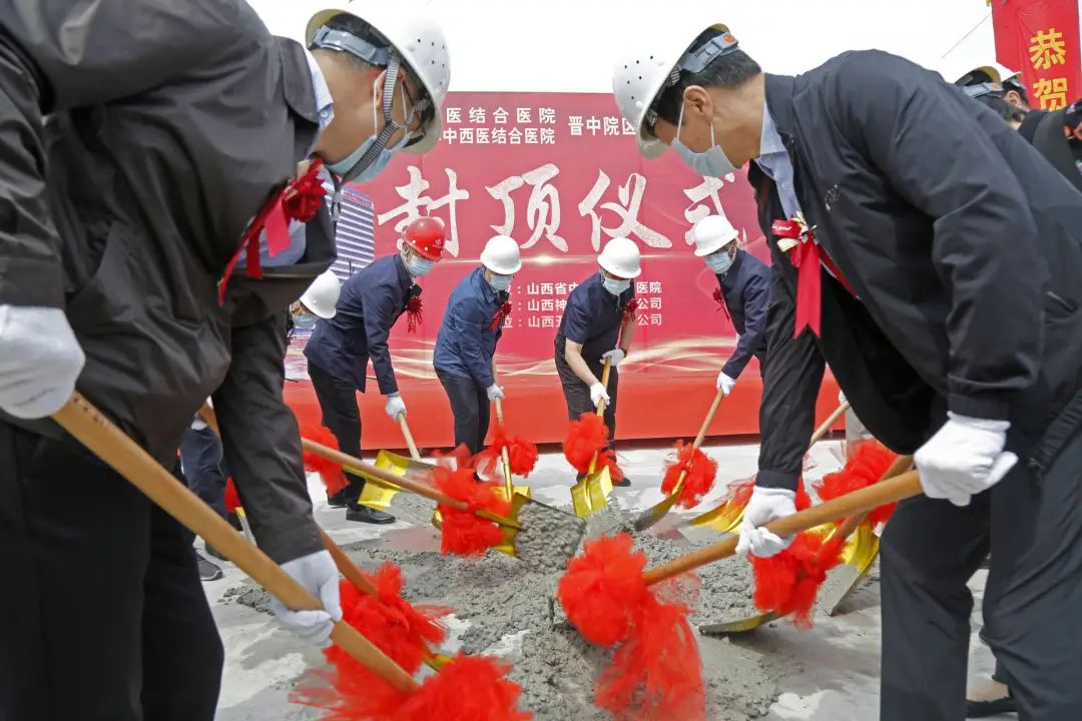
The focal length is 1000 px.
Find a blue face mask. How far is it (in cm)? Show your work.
Location: (364, 149)
Edges: (351, 180), (404, 91)
Span in the image = √((404 - 351)² + (180 - 91)²) = 104 px
Actual span ≈ 19.5 cm
Depth = focal length · actual span / span in the image = 1000 · 19.5 / 104 = 187.5 cm
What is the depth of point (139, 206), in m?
1.38
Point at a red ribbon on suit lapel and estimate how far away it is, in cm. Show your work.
Location: (278, 222)
Edges: (217, 300), (323, 161)
Span in the image = √((323 - 217)² + (300 - 161)²) = 175 px
Actual span ≈ 27.4 cm
Depth = focal length · actual span / span in the image = 1000 · 27.4 / 175 = 156.6 cm
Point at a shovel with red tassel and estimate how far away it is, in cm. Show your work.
Location: (483, 514)
Edges: (301, 443), (576, 548)
Span in the image = √((576 - 301)² + (548 - 443)²) = 294 px
Actual span ≈ 100.3 cm
Depth = focal length · actual span / span in the image = 1000 · 100.3 / 294 = 341.2 cm
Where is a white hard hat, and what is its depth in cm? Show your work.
Location: (660, 76)
Edges: (624, 117), (715, 24)
Span in the image = √((715 - 624)² + (117 - 24)²) = 130 px
Actual span ≈ 25.5 cm
Depth = focal length · actual span / span in the image = 1000 · 25.5 / 130 = 196.2 cm
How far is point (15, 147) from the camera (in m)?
1.20
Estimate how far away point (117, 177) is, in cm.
137.2
